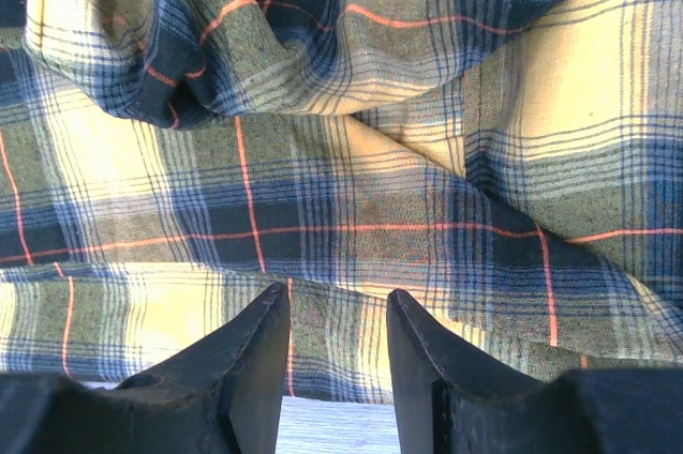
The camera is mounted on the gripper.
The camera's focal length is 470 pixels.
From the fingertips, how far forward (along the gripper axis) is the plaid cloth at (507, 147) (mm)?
63 mm
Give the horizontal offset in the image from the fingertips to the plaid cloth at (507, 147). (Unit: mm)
right: 67 mm
